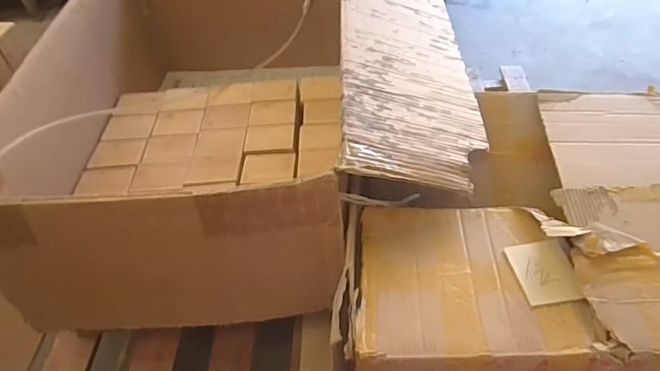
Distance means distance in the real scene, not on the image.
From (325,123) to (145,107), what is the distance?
413 mm

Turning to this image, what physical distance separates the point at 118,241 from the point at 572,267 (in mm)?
631

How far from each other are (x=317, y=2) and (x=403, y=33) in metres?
0.34

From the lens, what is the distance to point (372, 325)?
24.57 inches

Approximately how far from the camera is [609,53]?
5.499 ft

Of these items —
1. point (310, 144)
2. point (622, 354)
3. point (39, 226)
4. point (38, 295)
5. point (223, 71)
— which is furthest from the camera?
point (223, 71)

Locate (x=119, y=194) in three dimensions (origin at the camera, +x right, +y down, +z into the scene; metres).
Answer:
(-0.275, 0.010, 0.702)

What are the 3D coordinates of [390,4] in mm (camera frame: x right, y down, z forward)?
(131, -387, 1019)

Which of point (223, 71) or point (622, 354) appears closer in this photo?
point (622, 354)

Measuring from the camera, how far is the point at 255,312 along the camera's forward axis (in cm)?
82.1

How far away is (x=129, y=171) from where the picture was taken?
103.5cm

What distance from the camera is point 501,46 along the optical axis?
1694mm

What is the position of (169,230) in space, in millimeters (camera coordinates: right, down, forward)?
(-215, 60, 718)

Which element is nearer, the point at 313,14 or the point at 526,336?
the point at 526,336

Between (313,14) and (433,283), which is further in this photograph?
(313,14)

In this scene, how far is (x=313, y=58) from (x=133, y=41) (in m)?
0.46

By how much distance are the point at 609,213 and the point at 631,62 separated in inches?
49.98

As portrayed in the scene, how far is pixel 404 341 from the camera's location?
60.5 centimetres

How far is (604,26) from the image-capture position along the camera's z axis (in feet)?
5.83

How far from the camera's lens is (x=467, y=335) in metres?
0.60

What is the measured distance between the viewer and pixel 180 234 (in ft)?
2.36

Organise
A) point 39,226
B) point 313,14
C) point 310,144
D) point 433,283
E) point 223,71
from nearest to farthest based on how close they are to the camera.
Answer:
point 433,283 → point 39,226 → point 310,144 → point 313,14 → point 223,71

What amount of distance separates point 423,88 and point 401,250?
305mm
